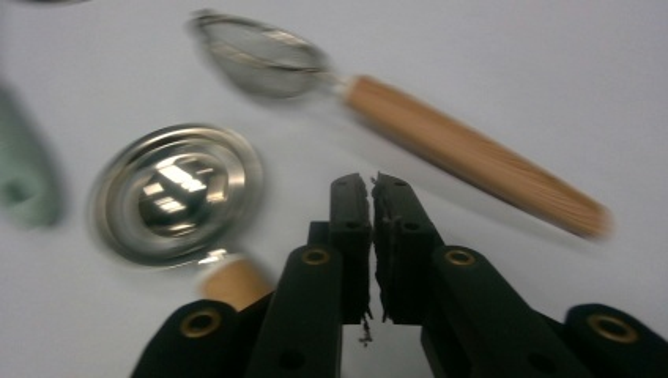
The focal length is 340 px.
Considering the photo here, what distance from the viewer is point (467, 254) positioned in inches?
2.84

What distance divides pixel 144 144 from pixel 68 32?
15.2cm

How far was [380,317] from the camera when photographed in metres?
0.134

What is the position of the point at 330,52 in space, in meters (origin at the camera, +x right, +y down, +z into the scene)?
(-0.002, -0.083, 0.210)

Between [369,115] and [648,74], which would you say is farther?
[648,74]

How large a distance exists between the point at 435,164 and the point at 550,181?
48mm

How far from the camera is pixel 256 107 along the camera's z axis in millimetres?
193

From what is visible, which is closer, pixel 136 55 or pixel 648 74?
pixel 648 74

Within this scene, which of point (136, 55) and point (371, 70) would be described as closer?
point (371, 70)

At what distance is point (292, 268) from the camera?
0.225 feet

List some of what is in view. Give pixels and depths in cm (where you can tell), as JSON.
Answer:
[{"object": "small mesh strainer", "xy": [260, 54]}, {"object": "round metal utensil", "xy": [178, 192], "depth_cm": 15.4}]

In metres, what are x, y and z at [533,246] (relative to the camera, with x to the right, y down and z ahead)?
(0.084, 0.024, 0.143)

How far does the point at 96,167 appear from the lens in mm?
181

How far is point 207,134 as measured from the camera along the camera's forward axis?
0.169 metres

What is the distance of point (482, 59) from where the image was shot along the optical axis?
197 millimetres

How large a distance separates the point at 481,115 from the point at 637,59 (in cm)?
9.7

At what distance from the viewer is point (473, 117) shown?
0.583 ft

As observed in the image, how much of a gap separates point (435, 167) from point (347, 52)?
0.310 ft
